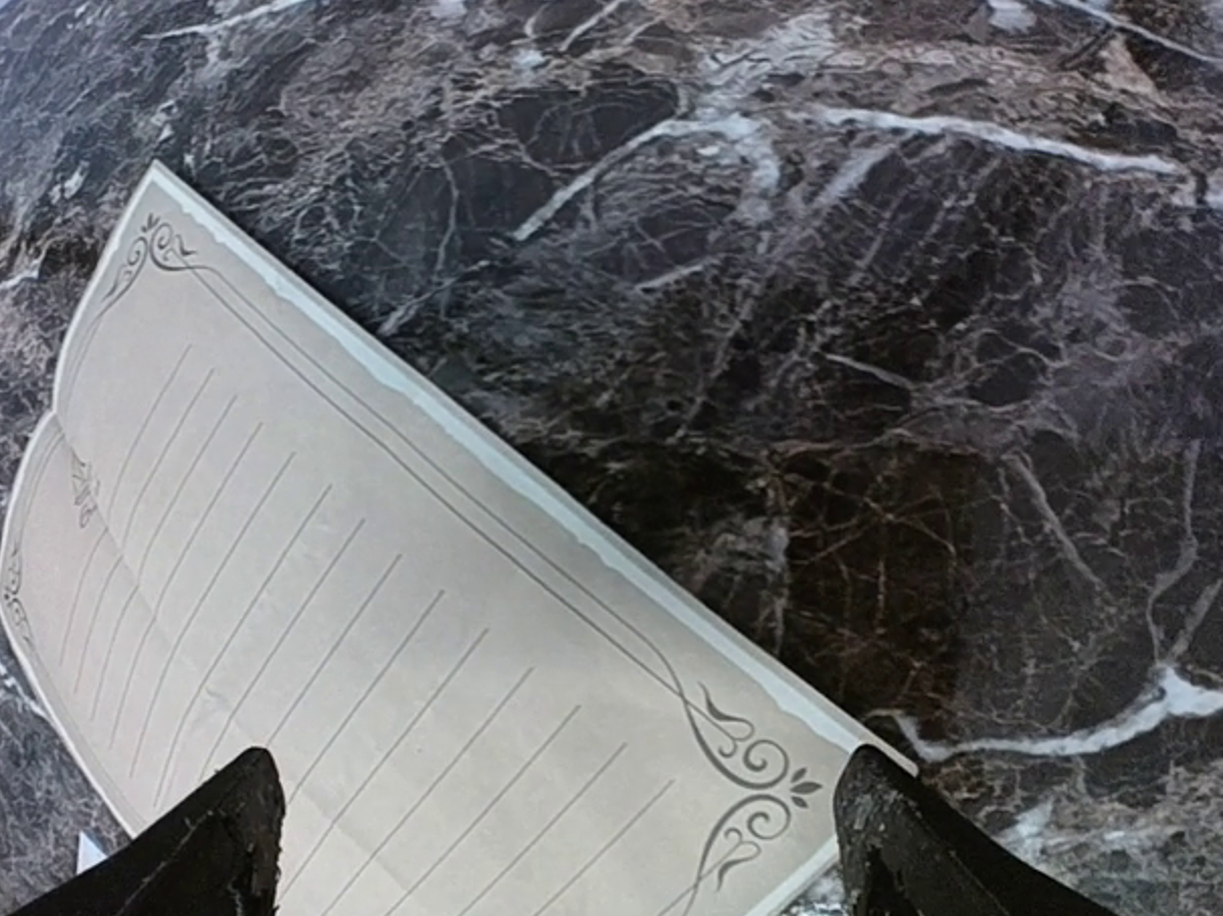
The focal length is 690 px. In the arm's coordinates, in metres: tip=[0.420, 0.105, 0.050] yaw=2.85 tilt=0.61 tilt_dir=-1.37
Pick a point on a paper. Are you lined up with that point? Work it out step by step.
Paper: at (273, 546)
Where the gripper would land, going straight down: (619, 722)
Error right in the picture ≈ -0.086 m
Error up in the picture ≈ 0.033 m
Picture right, in the arm's axes = (cos(yaw), sin(yaw)) = (cos(2.85), sin(2.85)) = (-0.958, 0.287)
Picture up, in the arm's axes = (-sin(yaw), cos(yaw)) = (-0.287, -0.958)
Move = error right · picture right + error up · picture up = -0.086 · (-0.958, 0.287) + 0.033 · (-0.287, -0.958) = (0.073, -0.056) m
Goal = tip + move = (0.420, 0.105) + (0.073, -0.056) = (0.493, 0.049) m
Length of the move = √(0.073² + (-0.056)²) = 0.092 m
Lined up (within 0.02 m)? 0.092 ≥ 0.02, so no
